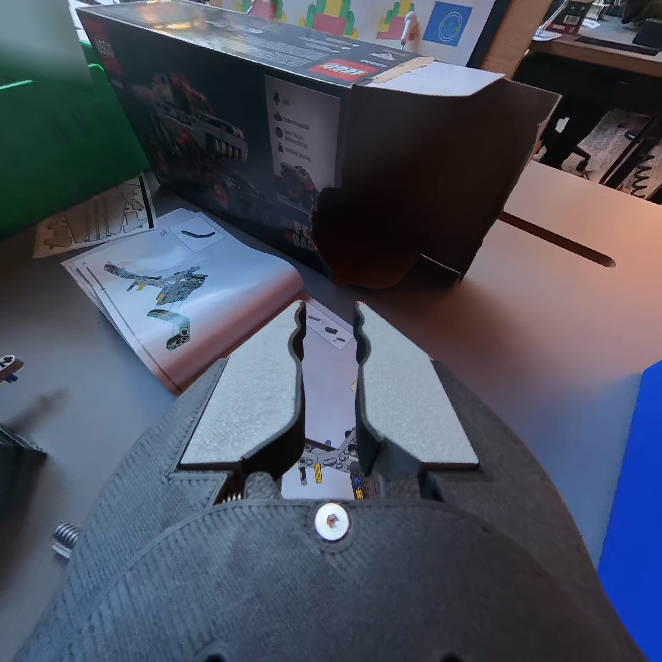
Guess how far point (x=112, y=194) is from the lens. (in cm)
32.3 cm from the camera.
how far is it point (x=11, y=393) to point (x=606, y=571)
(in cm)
About 37.3 cm.
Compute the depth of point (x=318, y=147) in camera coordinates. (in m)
The camera is 0.174 m from point (x=318, y=147).
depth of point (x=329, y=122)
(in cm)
Somewhere near 15.9 cm.
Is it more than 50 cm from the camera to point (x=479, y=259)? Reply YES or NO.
NO
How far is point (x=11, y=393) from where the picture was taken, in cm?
Depth: 19.0 cm.
